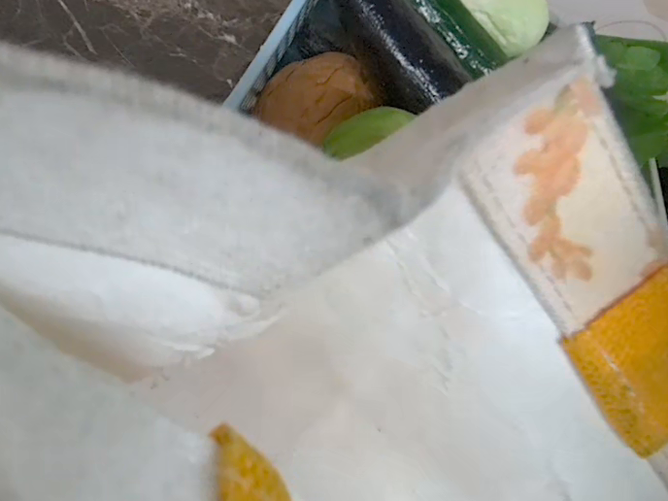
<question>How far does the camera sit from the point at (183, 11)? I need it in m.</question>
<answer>0.396 metres.</answer>
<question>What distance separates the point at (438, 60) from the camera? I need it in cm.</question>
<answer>34.0 centimetres.</answer>
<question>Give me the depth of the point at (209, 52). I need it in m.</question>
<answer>0.392 metres.</answer>
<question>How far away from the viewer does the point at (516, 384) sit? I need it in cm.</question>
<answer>17.5 centimetres.</answer>
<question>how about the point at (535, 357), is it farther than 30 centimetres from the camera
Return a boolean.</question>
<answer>False</answer>
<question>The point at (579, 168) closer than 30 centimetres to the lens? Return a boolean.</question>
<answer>True</answer>
